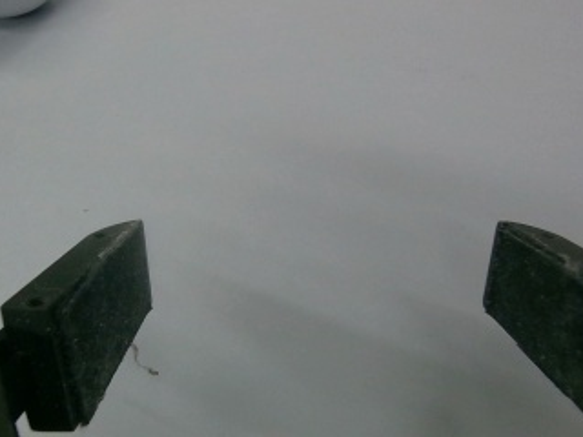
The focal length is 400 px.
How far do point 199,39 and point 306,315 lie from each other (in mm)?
159

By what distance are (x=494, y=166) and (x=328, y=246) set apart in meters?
0.07

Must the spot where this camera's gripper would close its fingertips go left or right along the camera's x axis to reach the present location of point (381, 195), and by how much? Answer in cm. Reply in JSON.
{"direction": "right", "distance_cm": 2.5}

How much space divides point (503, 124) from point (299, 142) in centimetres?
8.0

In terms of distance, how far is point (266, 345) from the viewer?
0.391 ft

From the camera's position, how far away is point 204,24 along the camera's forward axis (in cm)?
21.4

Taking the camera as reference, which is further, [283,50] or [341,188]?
[283,50]

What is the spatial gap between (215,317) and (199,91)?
10.9cm

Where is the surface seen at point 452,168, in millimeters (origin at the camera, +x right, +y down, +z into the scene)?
(59, -19, 147)

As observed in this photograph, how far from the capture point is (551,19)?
0.612ft

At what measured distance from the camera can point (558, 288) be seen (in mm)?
74

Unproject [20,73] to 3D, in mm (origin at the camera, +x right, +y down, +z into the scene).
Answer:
(-145, -78, 209)

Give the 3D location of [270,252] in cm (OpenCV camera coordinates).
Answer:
(-0.7, 1.2, 13.6)

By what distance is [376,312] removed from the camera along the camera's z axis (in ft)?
0.40

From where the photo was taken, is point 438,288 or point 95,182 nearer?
point 438,288

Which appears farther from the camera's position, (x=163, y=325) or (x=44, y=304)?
(x=163, y=325)

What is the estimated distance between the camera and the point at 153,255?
0.14 m

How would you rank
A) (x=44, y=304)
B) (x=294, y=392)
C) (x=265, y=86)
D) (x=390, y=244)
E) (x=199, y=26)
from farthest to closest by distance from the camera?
(x=199, y=26) > (x=265, y=86) > (x=390, y=244) > (x=294, y=392) > (x=44, y=304)

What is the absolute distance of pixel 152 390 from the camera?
0.12m

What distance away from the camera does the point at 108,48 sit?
0.21 metres

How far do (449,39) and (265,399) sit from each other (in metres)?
0.17

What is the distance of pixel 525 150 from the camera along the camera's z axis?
0.15m

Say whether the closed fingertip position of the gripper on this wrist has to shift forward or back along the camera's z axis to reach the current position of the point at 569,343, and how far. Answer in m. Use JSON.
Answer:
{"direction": "back", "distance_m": 0.040}

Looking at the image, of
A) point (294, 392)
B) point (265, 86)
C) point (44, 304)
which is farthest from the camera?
point (265, 86)

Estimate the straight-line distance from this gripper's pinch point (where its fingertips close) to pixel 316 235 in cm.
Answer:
2.5

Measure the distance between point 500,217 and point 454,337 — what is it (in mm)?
46

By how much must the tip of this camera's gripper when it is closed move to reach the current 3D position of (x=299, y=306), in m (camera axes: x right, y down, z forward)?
(-0.005, 0.021, 0.012)
